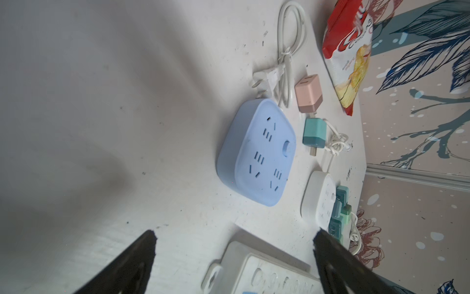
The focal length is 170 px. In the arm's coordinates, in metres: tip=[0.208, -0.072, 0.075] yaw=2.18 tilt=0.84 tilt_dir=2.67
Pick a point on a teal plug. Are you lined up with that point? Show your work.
Teal plug: pixel (314, 139)
Where the gripper would land if lowered straight down: (177, 200)
Error right in the picture: about 0.237 m
Error up in the picture: about 0.036 m
Picture right, in the arm's axes = (cos(yaw), sin(yaw)) = (cos(2.18), sin(2.18)) = (-0.572, 0.820)
Picture up, in the arm's axes = (-sin(yaw), cos(yaw)) = (-0.820, -0.572)
Move = error right * picture right + error up * picture up = 0.237 * (-0.572, 0.820) + 0.036 * (-0.820, -0.572) = (-0.165, 0.174) m
Target = tip + move = (0.208, -0.072) + (-0.165, 0.174) = (0.043, 0.102) m
Distance to move = sqrt((-0.165)^2 + 0.174^2) = 0.240 m
Lined up (within 0.02 m)? 0.240 >= 0.02, so no
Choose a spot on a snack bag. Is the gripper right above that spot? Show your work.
Snack bag: pixel (346, 48)
Where the gripper would land if lowered straight down: (177, 200)
Error right in the picture: about 0.344 m
Error up in the picture: about 0.200 m
Picture right, in the arm's axes = (cos(yaw), sin(yaw)) = (cos(2.18), sin(2.18)) = (-0.572, 0.820)
Picture up, in the arm's axes = (-sin(yaw), cos(yaw)) = (-0.820, -0.572)
Move = error right * picture right + error up * picture up = 0.344 * (-0.572, 0.820) + 0.200 * (-0.820, -0.572) = (-0.361, 0.168) m
Target = tip + move = (0.208, -0.072) + (-0.361, 0.168) = (-0.153, 0.096) m
Distance to move = sqrt((-0.361)^2 + 0.168^2) = 0.398 m
Lined up (within 0.02 m)? 0.398 >= 0.02, so no
